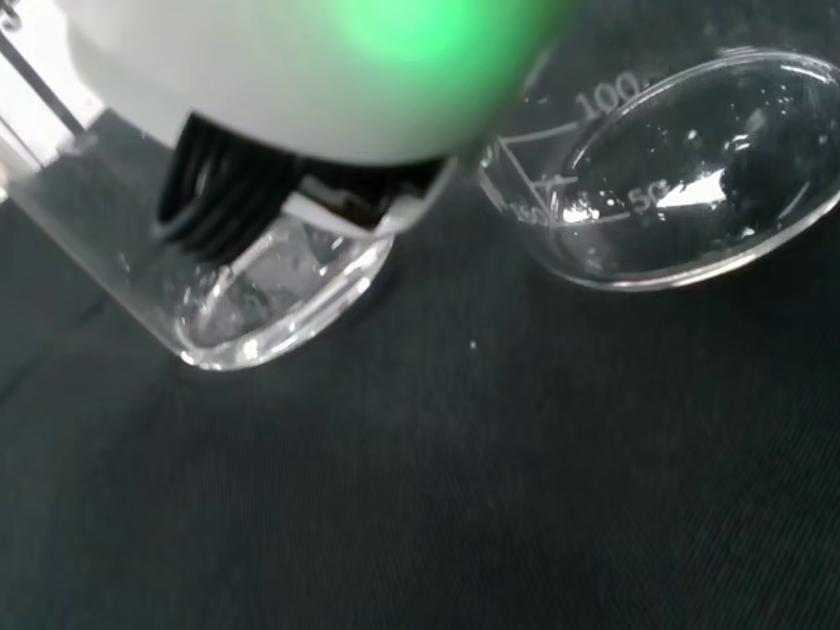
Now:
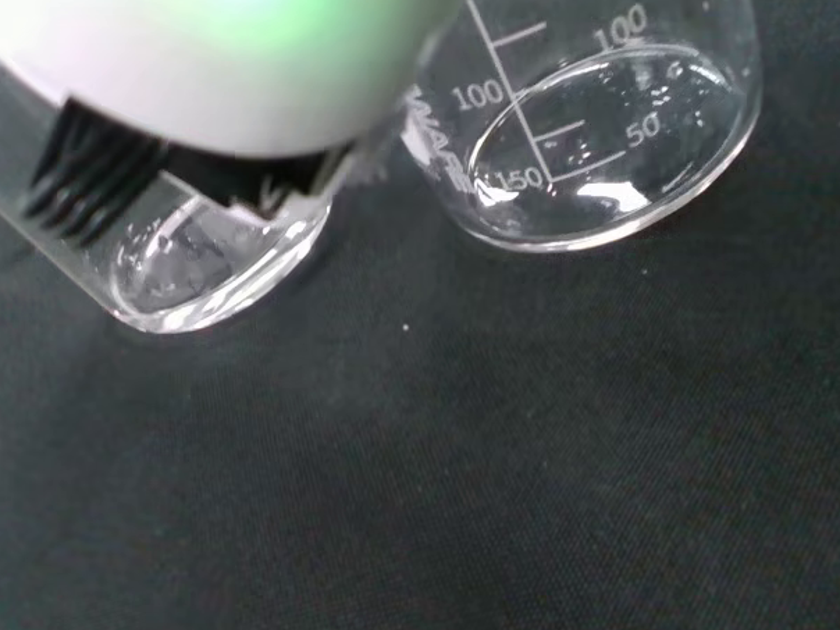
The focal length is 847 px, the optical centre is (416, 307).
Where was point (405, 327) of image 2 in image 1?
[472, 345]
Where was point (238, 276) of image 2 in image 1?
[300, 308]
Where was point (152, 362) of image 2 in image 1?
[212, 397]
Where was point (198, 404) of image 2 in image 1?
[256, 434]
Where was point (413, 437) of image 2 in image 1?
[483, 452]
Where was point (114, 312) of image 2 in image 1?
[179, 352]
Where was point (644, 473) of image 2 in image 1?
[746, 473]
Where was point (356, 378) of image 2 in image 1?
[421, 398]
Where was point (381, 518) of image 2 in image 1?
[449, 535]
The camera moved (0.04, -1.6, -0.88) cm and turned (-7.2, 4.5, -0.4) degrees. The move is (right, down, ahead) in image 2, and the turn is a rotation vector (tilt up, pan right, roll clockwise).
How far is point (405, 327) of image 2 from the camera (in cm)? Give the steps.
Match in image 1: (472, 345)
Lens distortion: small
Without the rotation = (472, 345) rotated by (7.2, -4.5, 0.4) degrees = (405, 239)
Parallax in y = 239 - 327 = -88 px
Pixels from centre = 239 - 307 = -68 px
Depth = (focal length * move down - pixels from centre * move ahead) / parallax = (847 * (-1.6) - (-68) * (-0.88)) / (-88) = (-1355.2 - 59.84) / (-88) = -1415.04 / (-88) = 16.1 cm
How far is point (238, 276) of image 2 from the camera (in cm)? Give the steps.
Match in image 1: (300, 308)
Lens distortion: small
Without the rotation = (300, 308) rotated by (7.2, -4.5, 0.4) degrees = (230, 199)
Parallax in y = 199 - 276 = -77 px
Pixels from centre = 199 - 307 = -108 px
Depth = (focal length * move down - pixels from centre * move ahead) / parallax = (847 * (-1.6) - (-108) * (-0.88)) / (-77) = (-1355.2 - 95.04) / (-77) = -1450.24 / (-77) = 18.8 cm
